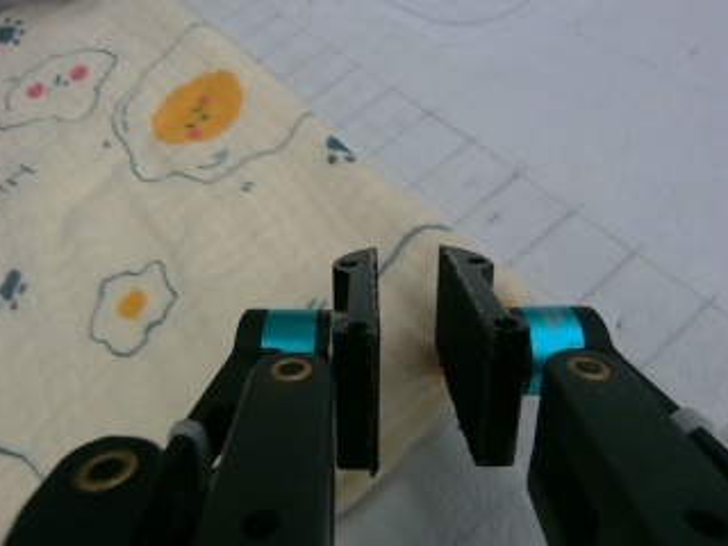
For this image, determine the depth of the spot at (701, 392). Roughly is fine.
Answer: about 4 in
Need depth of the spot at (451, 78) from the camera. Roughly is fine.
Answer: about 7 in
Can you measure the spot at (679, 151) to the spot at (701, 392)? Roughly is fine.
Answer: about 3 in
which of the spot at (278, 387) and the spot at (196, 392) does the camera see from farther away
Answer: the spot at (196, 392)
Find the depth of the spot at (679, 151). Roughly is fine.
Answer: about 5 in
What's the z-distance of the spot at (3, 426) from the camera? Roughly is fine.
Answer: about 5 in
